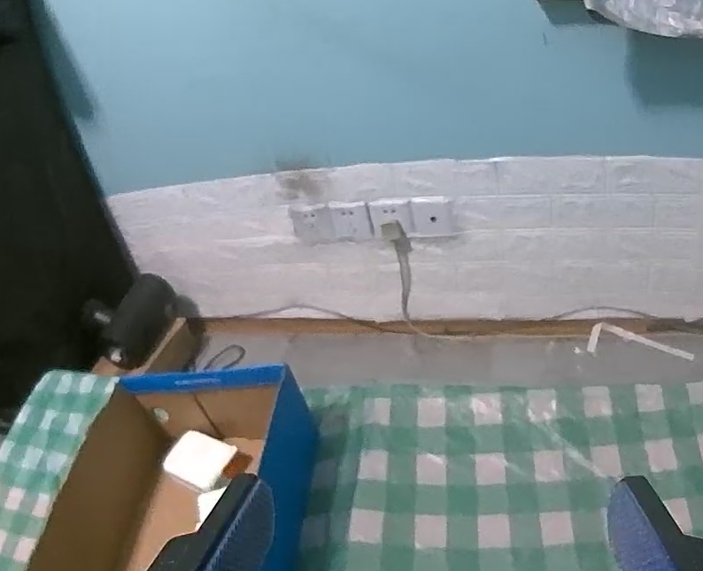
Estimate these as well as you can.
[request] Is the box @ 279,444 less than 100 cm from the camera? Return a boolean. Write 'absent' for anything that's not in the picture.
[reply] True
